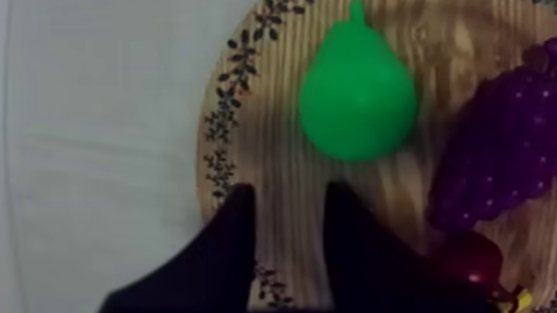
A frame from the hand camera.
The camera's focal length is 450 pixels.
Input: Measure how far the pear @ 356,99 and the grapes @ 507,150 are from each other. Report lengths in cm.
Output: Approx. 9.4cm.
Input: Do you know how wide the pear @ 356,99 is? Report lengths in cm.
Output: Approx. 6.9cm.
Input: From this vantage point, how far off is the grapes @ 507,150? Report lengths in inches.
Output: Approx. 9.2in.
